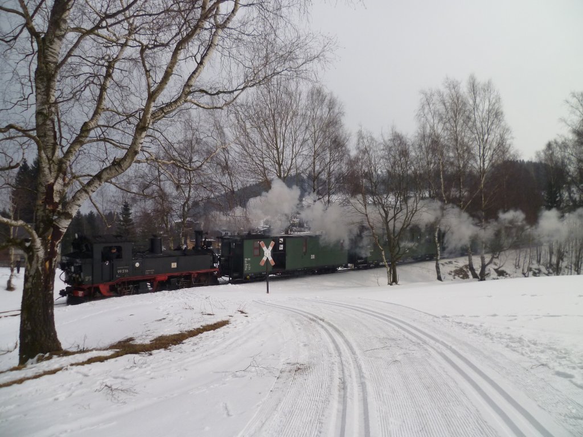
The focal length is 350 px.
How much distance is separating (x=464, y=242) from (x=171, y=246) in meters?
20.8

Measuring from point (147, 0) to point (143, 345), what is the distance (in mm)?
5442

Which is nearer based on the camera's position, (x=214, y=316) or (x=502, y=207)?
(x=214, y=316)

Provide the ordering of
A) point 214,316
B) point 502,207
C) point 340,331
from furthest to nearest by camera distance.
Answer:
point 502,207
point 214,316
point 340,331

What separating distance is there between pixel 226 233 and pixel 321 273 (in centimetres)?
806

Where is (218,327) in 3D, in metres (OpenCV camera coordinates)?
(-1.51, 2.25, 7.13)

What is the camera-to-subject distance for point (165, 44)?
5246mm

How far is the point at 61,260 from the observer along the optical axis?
15.8 metres

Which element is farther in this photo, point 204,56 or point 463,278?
point 463,278

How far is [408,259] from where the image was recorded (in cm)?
3025

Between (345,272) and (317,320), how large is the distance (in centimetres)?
1733

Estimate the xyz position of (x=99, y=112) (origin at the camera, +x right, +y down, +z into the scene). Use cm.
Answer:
(-332, -182, 596)

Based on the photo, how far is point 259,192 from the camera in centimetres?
2523

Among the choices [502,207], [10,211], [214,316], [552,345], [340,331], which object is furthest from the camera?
[502,207]

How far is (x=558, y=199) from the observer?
29.4m

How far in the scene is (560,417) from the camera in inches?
119

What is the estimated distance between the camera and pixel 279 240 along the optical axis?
21250 mm

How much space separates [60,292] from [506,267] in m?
34.1

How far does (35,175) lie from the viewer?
750 cm

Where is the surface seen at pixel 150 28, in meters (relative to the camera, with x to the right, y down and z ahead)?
(-2.17, -2.93, 5.31)

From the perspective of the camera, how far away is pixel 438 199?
23500mm

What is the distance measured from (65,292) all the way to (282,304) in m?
9.99

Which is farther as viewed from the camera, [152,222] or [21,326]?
[152,222]
